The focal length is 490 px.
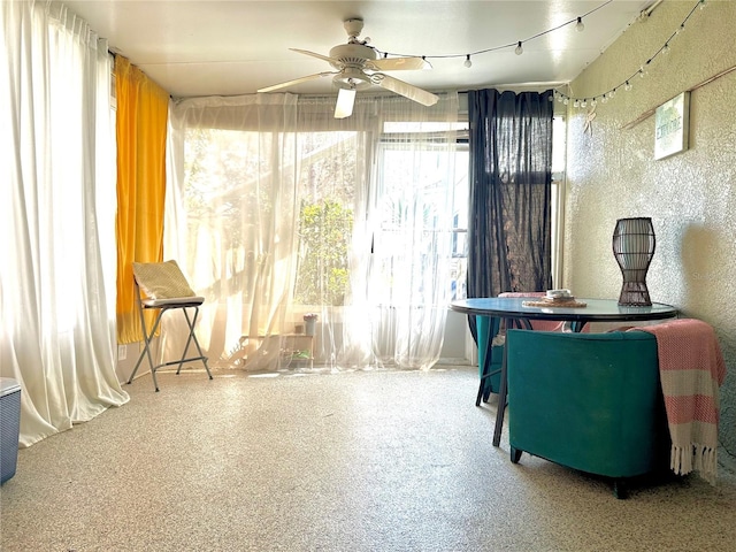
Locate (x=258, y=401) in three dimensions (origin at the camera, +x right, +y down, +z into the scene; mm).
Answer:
(-711, 815, 3166)

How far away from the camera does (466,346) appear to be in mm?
4266

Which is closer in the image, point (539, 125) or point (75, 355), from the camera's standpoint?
point (75, 355)

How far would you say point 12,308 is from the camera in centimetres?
239

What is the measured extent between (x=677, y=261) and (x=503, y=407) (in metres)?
1.16

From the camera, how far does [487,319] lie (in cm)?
306

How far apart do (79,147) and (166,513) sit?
228cm

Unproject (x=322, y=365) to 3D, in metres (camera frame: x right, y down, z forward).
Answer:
(-0.39, 0.76, 4.18)

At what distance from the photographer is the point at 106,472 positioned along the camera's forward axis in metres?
2.08

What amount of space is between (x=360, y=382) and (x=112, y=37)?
287 centimetres

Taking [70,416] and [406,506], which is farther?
[70,416]

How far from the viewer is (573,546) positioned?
4.99 ft

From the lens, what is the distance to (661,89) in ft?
8.60

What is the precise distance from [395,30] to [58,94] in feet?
6.56

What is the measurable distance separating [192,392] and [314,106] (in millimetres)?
2516

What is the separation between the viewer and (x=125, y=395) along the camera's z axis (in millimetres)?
3197

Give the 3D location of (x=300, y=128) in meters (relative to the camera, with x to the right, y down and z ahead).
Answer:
(-0.58, -1.26, 4.18)

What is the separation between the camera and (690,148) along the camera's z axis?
238 centimetres

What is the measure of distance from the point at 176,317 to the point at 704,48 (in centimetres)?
399

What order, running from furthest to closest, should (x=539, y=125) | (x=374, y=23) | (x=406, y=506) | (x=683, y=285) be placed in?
(x=539, y=125)
(x=374, y=23)
(x=683, y=285)
(x=406, y=506)

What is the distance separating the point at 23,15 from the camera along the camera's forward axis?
2453 mm

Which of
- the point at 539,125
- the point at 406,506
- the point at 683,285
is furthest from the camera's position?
the point at 539,125

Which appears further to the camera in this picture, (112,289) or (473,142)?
(473,142)
